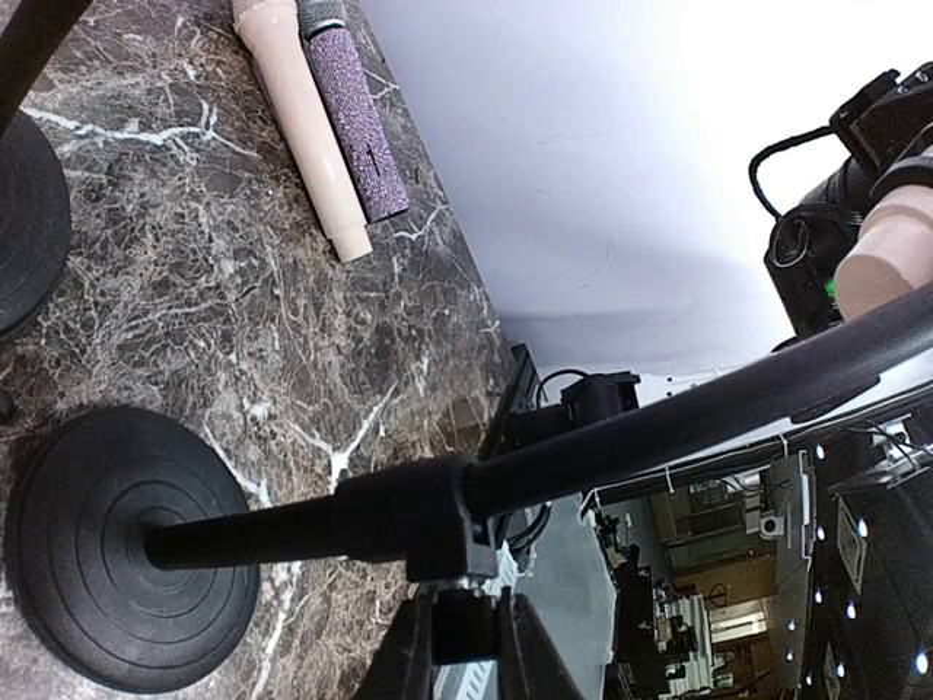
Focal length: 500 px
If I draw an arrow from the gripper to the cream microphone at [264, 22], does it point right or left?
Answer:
Left.
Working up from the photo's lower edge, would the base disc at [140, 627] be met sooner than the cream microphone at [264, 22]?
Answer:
Yes.
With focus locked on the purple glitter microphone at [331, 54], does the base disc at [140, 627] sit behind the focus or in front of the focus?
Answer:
In front of the focus.
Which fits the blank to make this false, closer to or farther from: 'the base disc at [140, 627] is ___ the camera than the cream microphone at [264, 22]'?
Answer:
Farther from.
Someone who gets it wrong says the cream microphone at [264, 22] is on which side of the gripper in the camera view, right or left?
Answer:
Right.
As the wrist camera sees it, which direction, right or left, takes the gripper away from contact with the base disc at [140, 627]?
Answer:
Right.
